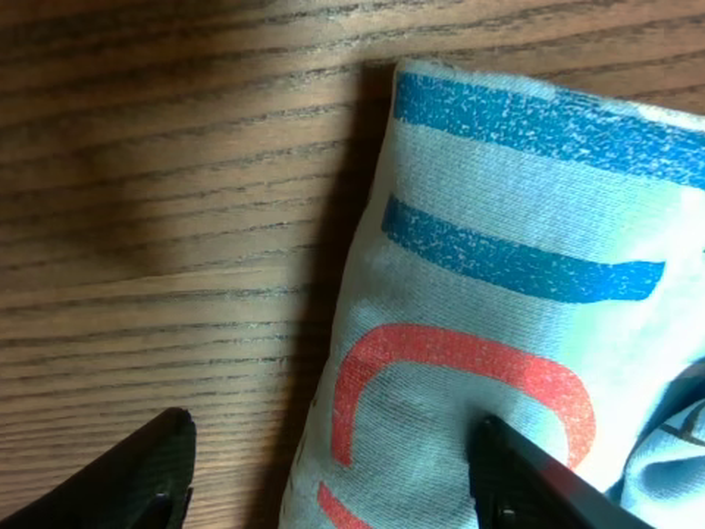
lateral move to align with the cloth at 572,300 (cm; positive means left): -4.0
